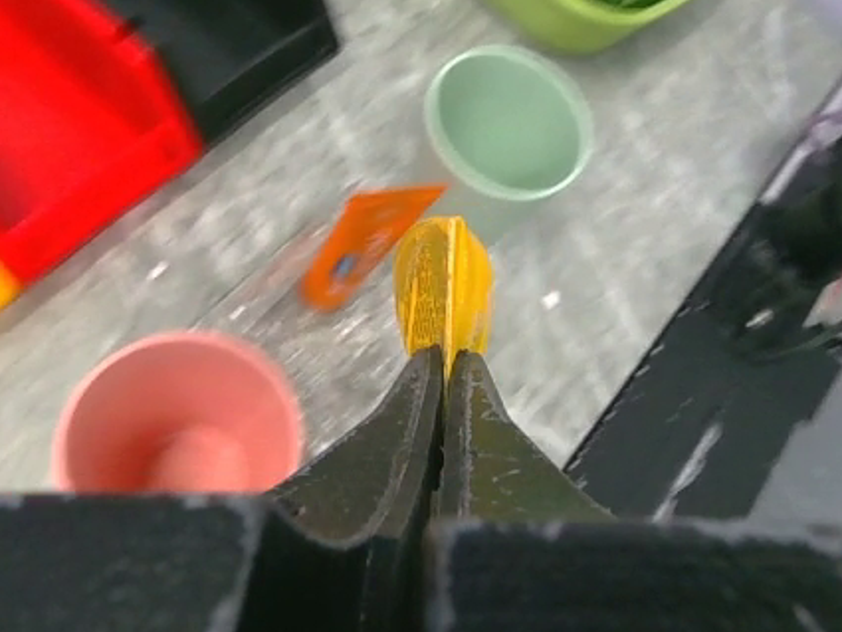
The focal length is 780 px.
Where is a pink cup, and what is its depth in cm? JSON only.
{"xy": [185, 409], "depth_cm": 37.3}
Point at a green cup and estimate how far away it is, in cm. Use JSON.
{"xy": [508, 141], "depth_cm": 46.4}
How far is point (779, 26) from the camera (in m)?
0.701
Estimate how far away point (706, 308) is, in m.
0.557
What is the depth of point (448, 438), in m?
0.099
